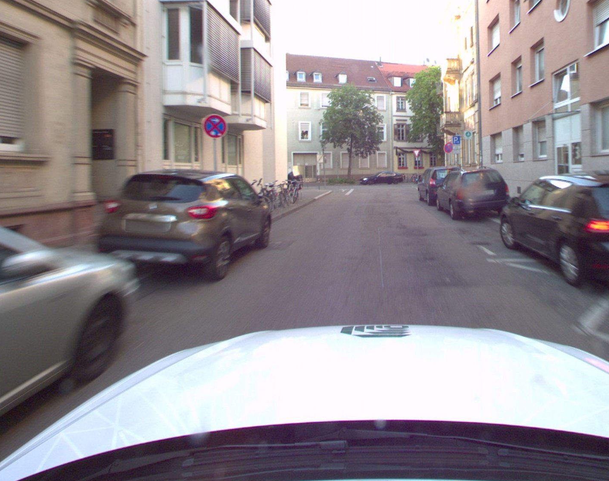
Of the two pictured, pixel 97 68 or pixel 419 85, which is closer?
pixel 97 68

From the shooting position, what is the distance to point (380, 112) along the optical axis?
5250cm

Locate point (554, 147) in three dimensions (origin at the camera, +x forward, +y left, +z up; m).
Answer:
(12.17, -8.17, 2.89)

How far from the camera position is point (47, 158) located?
26.5 feet

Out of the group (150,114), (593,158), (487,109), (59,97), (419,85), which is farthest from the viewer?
(419,85)

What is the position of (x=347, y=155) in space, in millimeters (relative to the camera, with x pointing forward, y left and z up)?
(52583, -5814, 10746)

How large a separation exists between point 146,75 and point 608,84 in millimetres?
11856

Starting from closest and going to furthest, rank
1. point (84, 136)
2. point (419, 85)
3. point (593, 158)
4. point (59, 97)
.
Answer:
point (59, 97)
point (84, 136)
point (593, 158)
point (419, 85)

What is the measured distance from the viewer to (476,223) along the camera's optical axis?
36.3ft

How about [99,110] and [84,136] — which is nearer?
[84,136]

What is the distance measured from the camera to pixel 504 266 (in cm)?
606

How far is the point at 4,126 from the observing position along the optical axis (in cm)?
752

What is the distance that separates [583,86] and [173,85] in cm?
1140

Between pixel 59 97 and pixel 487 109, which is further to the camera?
pixel 487 109

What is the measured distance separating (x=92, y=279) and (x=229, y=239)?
3.25 m

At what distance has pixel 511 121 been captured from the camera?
16006 millimetres

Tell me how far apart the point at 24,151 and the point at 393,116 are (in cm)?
5023

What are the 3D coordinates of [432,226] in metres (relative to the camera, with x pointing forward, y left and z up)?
(10.63, -3.42, 0.33)

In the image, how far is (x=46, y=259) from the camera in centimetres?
296

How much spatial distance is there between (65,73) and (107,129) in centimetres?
219

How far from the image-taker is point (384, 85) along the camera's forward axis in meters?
53.0

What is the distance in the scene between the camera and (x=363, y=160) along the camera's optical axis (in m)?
53.1

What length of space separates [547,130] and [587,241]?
9.88 m
